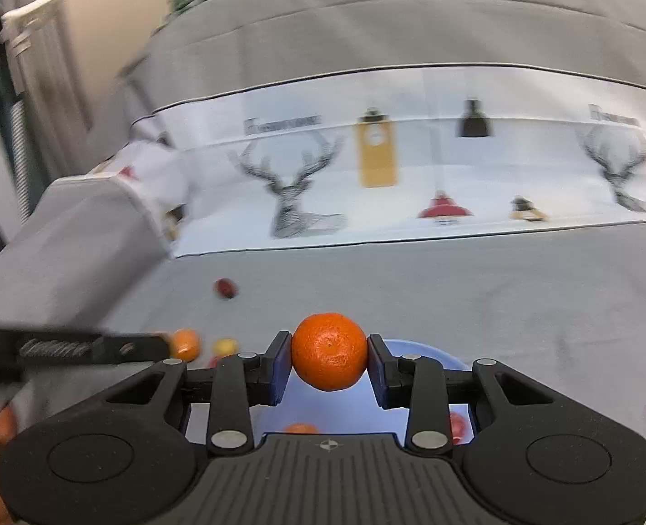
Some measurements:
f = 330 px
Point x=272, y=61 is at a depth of 51.1 cm.
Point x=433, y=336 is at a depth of 34.0 cm.
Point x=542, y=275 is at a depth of 36.6 cm.
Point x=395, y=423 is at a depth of 27.1 cm.
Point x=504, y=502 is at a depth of 3.8 cm.
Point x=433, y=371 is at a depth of 8.9 cm.
